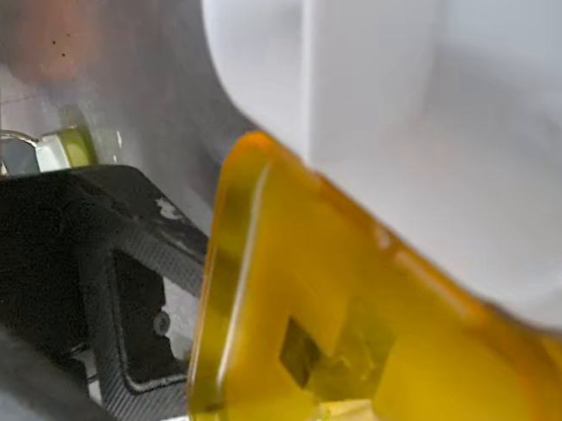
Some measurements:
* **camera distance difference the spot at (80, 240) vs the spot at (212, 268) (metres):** 0.03
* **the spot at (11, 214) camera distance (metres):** 0.14
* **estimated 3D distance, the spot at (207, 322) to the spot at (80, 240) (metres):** 0.05
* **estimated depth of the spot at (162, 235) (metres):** 0.13
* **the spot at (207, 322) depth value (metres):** 0.12
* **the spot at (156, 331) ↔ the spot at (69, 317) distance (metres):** 0.02
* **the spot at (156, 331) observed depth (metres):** 0.15
